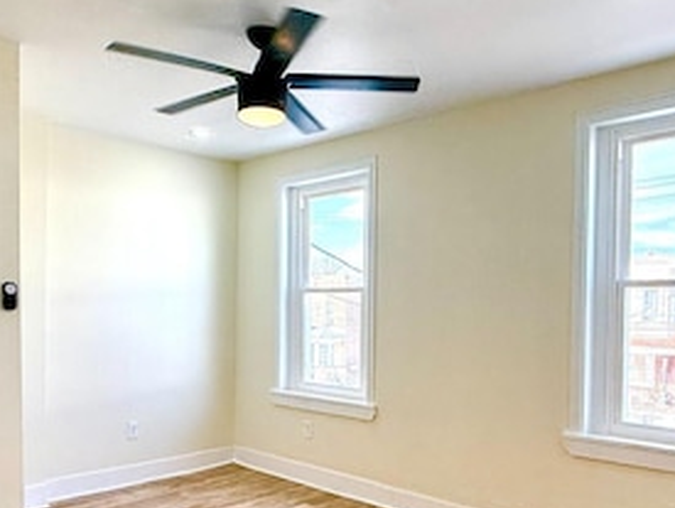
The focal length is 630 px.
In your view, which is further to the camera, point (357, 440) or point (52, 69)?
point (357, 440)

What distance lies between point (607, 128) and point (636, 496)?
185cm

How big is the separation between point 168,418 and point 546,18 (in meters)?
3.64

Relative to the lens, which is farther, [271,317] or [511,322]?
[271,317]

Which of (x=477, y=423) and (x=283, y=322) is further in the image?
(x=283, y=322)

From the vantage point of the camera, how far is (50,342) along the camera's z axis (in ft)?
13.3

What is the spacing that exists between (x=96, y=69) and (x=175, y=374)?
2.42m

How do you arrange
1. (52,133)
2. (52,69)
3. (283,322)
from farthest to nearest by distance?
(283,322), (52,133), (52,69)

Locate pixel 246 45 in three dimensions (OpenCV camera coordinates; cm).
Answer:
(-43, -91, 297)

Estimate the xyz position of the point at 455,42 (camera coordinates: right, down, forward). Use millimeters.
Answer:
(507, -911, 3008)

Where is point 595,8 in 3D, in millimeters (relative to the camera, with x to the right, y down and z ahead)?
(992, -932, 2698)

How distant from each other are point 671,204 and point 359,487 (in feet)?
8.37

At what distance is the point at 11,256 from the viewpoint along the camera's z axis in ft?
9.16

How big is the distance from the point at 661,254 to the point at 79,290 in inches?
138

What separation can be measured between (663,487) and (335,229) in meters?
2.68

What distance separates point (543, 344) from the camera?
11.5ft

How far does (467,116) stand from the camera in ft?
13.0

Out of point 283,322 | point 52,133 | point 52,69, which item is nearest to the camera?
point 52,69

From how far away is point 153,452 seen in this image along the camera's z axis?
180 inches

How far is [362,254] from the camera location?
4.56 m

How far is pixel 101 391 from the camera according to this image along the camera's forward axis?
4.30 metres

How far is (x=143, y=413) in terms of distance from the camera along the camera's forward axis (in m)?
4.53

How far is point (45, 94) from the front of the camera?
3.59m
